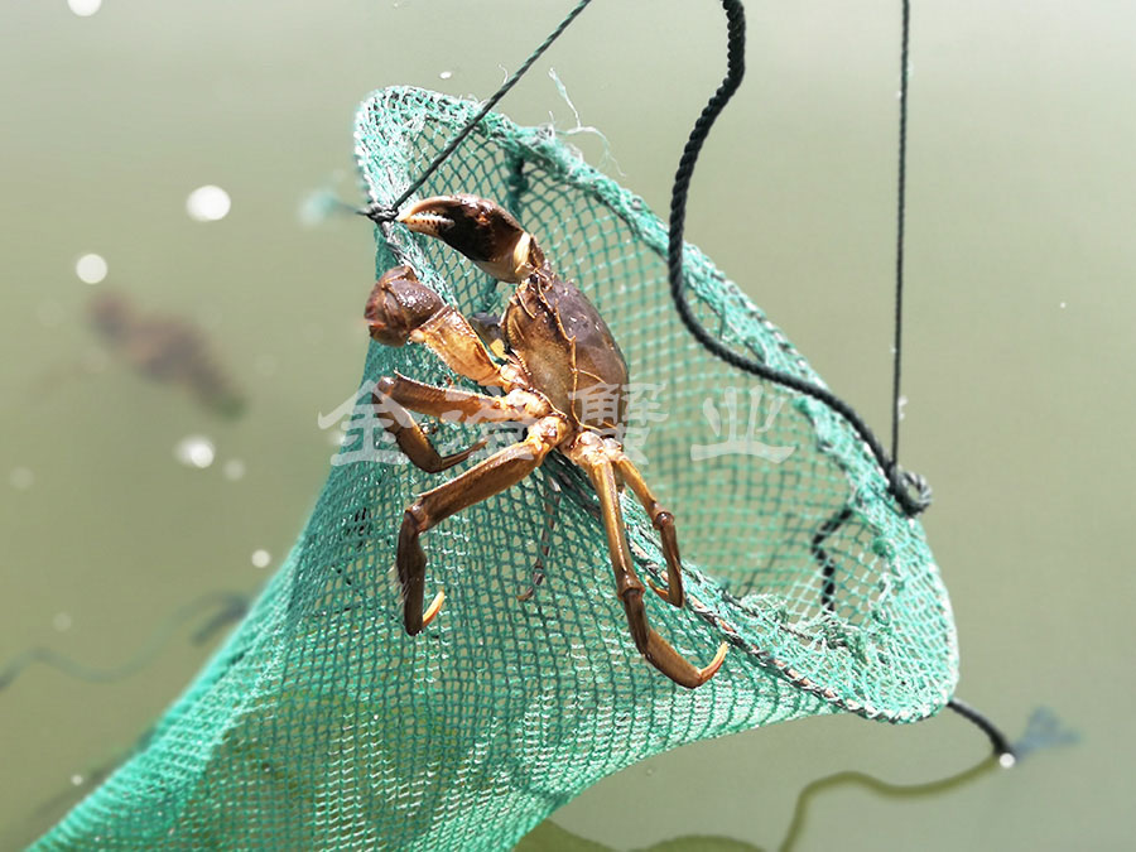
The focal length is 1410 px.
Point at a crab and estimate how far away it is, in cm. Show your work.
Pixel: (528, 399)
Endpoints: (418, 202), (687, 687)
Apparent size = sqrt((687 - 418)^2 + (687 - 202)^2) = 555 px
Physical size: about 18.0 cm
Depth = focal length * physical size / apparent size = 1410 * 18.0 / 555 = 45.7 cm
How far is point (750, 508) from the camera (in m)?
0.659
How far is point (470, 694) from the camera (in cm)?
48.3
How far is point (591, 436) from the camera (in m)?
0.461
